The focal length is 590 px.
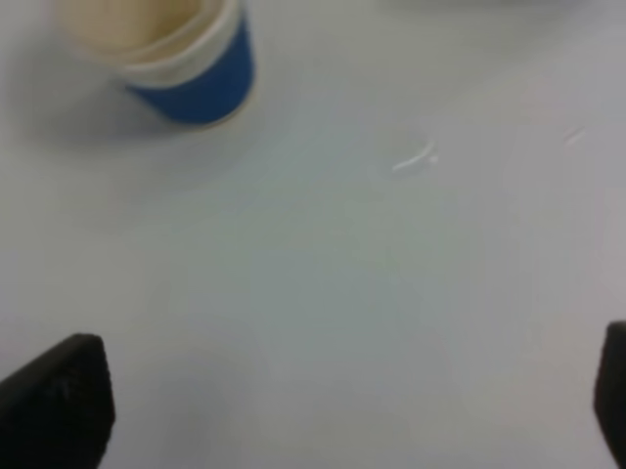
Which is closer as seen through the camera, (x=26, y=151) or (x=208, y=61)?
(x=208, y=61)

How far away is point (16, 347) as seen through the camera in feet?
0.821

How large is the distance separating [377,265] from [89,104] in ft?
0.495

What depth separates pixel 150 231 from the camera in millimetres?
259

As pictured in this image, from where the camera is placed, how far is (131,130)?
270mm

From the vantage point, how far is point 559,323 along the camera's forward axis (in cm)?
23.9

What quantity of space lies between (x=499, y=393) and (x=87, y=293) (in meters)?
0.174

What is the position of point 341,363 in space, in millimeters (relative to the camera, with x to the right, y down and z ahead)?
(9, 51, 240)

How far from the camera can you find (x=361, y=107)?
266 mm

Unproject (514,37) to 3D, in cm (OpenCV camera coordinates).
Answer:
(8.9, -9.1, 27.0)

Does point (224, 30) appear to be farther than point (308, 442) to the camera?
No

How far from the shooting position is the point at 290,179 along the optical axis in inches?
10.27

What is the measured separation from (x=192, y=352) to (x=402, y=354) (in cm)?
8.6

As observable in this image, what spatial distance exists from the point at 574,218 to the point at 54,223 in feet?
0.731

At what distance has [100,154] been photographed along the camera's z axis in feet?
0.881

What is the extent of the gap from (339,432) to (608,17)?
21.8 centimetres

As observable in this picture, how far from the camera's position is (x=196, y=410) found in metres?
0.239

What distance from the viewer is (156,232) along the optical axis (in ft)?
0.850

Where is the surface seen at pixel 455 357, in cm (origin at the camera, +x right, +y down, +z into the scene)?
(5.5, 4.8, 23.8)

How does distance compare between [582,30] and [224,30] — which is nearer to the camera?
[224,30]

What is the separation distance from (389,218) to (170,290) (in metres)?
0.098
